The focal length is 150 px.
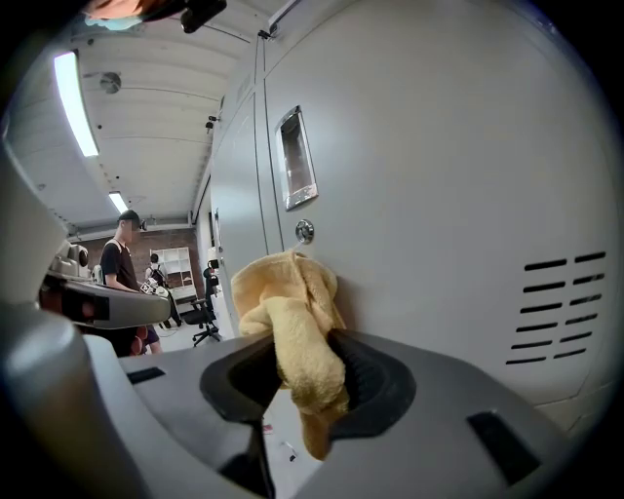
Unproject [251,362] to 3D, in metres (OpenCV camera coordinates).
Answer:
(-0.030, 0.054, 0.060)

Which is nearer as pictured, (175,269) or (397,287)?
(397,287)

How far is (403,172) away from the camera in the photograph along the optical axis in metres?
0.068

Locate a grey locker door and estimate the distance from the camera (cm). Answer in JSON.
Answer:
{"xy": [439, 195], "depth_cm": 5.8}

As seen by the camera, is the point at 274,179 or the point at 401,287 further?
the point at 274,179

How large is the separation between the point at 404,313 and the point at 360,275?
0.036 meters

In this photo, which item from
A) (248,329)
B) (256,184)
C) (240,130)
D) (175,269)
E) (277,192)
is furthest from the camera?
(175,269)

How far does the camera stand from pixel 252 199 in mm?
184

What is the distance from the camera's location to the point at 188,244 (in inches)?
133.70

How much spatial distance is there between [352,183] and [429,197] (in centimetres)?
4.7

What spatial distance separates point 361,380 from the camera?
6.5 centimetres

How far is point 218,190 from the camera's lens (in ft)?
0.987

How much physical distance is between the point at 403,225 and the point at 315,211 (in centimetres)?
6.5

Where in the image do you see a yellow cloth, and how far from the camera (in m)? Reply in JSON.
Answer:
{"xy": [293, 322], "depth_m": 0.081}

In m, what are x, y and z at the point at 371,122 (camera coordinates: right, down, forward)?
(0.039, -0.085, 0.073)

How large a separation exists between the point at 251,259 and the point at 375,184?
0.603ft

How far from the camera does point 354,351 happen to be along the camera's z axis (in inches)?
2.81

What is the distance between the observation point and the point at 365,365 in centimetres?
6.3

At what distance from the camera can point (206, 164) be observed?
6.088 feet
